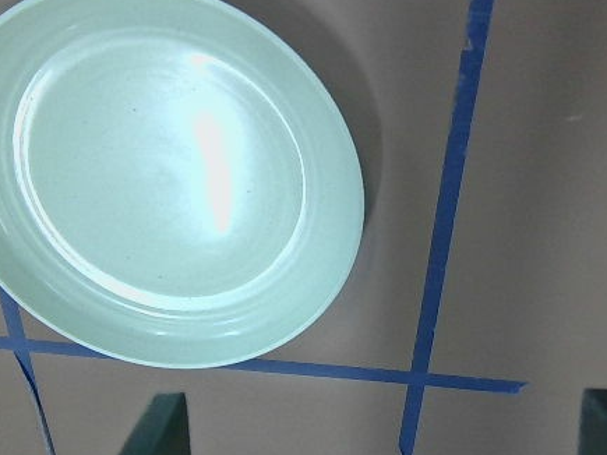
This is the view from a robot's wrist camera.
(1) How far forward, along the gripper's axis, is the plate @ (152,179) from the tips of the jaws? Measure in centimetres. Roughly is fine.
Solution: 17
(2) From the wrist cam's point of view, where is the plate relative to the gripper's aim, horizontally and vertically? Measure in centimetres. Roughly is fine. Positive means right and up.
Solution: -10, 4
